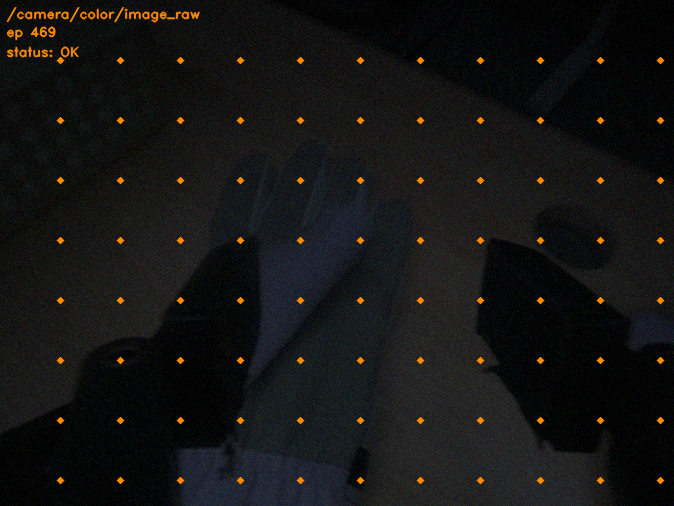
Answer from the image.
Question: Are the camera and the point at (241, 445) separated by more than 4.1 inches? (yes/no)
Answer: yes

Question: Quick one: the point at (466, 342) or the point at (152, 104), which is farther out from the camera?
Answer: point at (152, 104)

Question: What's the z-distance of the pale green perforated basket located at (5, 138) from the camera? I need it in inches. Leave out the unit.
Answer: 9.1

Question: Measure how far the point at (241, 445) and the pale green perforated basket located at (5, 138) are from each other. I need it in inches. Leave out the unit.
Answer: 7.7

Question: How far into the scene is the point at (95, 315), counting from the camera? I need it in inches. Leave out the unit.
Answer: 9.6

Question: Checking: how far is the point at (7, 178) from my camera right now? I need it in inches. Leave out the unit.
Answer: 9.6

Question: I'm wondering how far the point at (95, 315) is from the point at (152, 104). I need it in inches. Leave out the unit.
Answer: 5.8

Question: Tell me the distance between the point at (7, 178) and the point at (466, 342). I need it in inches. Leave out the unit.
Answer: 10.4

